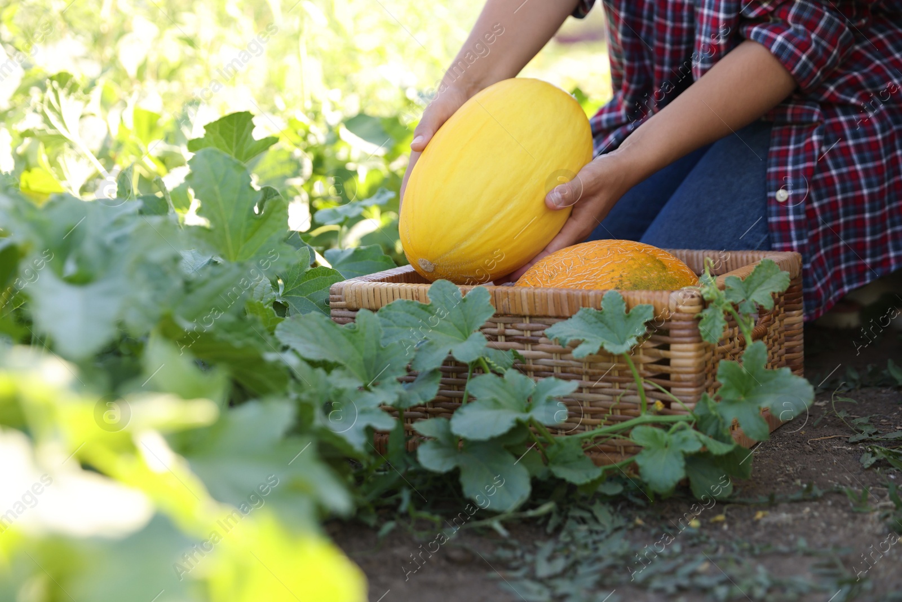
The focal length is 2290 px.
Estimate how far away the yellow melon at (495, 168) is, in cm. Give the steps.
Endpoints: (499, 81), (499, 277)
Real size ≈ 18.0 cm
Size in pixels = 277 - 81 = 196 px
Depth = focal length · real size / size in pixels = 2290 · 18.0 / 196 = 210.3 cm
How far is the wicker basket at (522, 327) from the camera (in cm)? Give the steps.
Endpoints: (331, 319), (802, 292)
Real size ≈ 39.7 cm
Size in pixels = √((802 - 331)² + (319 - 292)²) = 472 px
Depth = focal length · real size / size in pixels = 2290 · 39.7 / 472 = 192.6 cm
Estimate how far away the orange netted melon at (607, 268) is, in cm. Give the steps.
Endpoints: (516, 282), (698, 280)
Real size ≈ 16.0 cm
Size in pixels = √((698 - 516)² + (282 - 280)²) = 182 px
Depth = focal length · real size / size in pixels = 2290 · 16.0 / 182 = 201.3 cm
